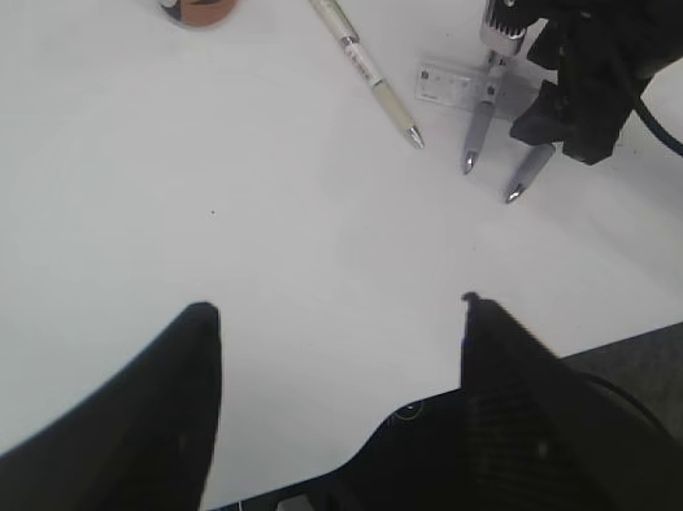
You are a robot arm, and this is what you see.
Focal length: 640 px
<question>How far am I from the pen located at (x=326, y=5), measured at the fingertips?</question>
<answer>~37.0 centimeters.</answer>
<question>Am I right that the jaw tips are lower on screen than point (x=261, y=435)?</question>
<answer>No.</answer>
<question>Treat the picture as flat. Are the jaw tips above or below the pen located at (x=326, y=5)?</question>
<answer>Below.</answer>
